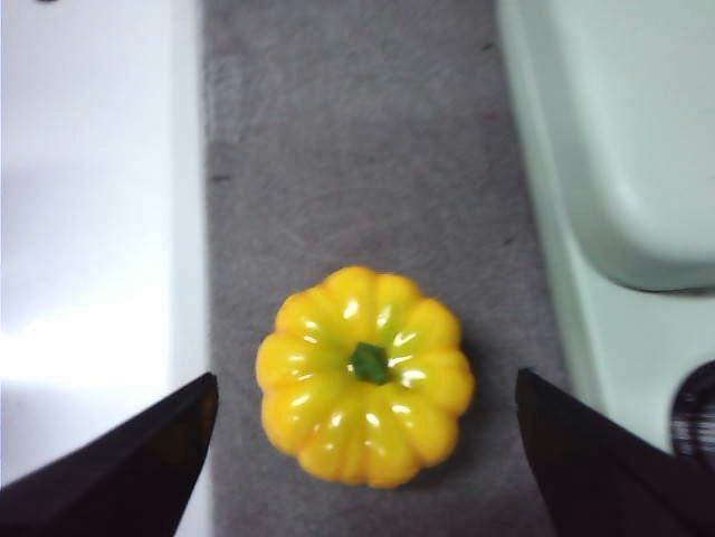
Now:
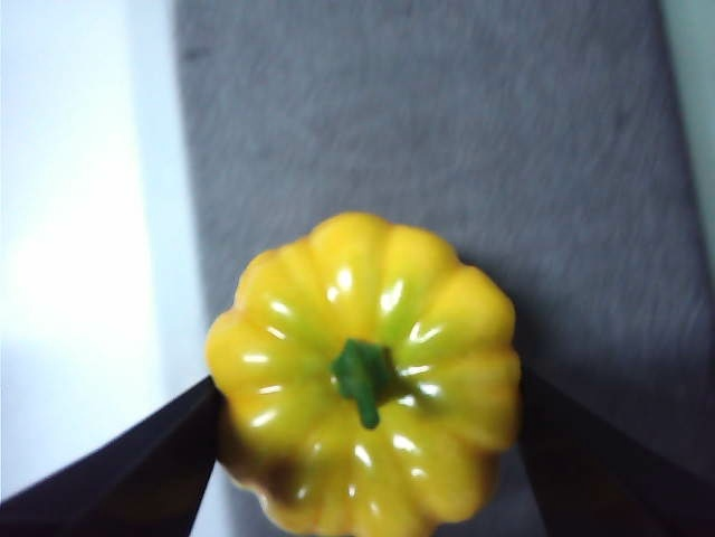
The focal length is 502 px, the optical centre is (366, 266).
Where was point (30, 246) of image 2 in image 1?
[74, 311]
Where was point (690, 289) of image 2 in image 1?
[556, 355]
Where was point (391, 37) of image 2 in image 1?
[359, 178]
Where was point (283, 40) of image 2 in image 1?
[284, 174]
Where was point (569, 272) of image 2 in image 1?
[476, 341]
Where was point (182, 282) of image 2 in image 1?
[196, 342]
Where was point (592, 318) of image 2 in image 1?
[492, 374]
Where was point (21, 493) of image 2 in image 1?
on the gripper
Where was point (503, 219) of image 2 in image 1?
hidden
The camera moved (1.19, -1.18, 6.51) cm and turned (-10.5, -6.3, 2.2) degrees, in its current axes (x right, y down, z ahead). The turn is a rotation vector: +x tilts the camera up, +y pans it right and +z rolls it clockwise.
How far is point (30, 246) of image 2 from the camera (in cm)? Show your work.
In image 1: (74, 311)
Lens distortion: small
Corrected for the turn = (74, 311) rotated by (10.5, 6.3, -2.2) degrees = (144, 228)
Parallax in x = 144 - 30 = 114 px
Pixels from centre = 144 - 366 = -222 px
Depth = (focal length · move right - pixels from centre · move ahead) / parallax = (502 · 1.19 - (-222) · 6.51) / 114 = (597.38 - (-1445.22)) / 114 = 2042.6 / 114 = 17.9 cm
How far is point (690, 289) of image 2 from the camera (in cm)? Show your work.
In image 1: (556, 355)
Lens distortion: small
Corrected for the turn = (556, 355) rotated by (10.5, 6.3, -2.2) degrees = (621, 255)
Parallax in x = 621 - 690 = -69 px
Pixels from centre = 621 - 366 = 255 px
Depth = (focal length · move right - pixels from centre · move ahead) / parallax = (502 · 1.19 - 255 · 6.51) / (-69) = (597.38 - 1660.05) / (-69) = -1062.67 / (-69) = 15.4 cm
